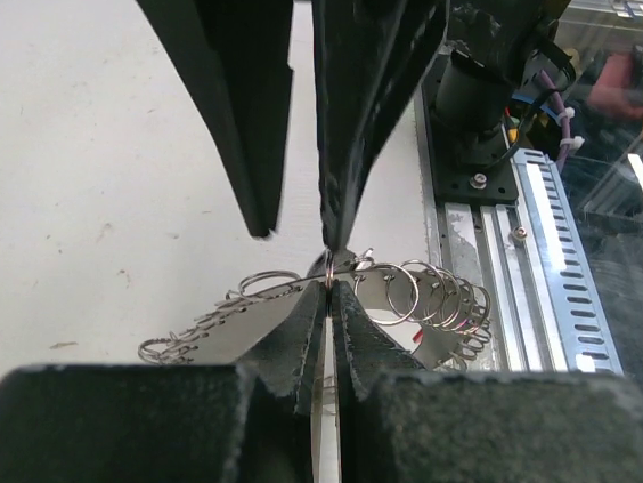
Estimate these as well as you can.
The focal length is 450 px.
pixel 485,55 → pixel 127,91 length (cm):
31
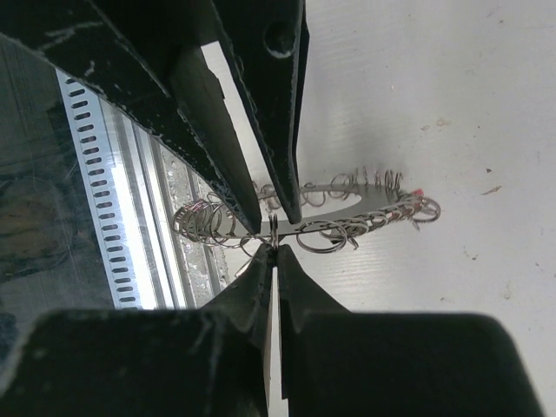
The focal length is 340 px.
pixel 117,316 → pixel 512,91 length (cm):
31
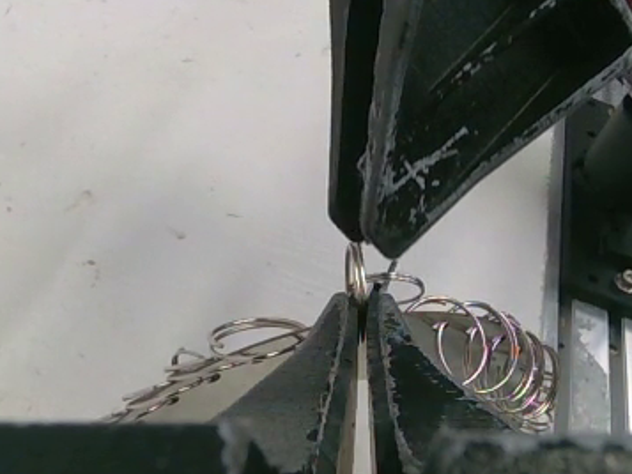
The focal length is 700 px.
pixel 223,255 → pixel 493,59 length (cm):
20
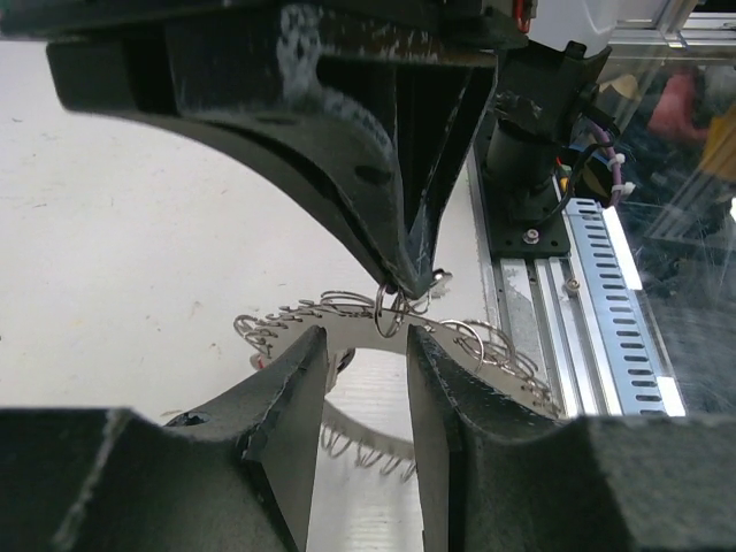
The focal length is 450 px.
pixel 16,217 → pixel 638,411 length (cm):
56
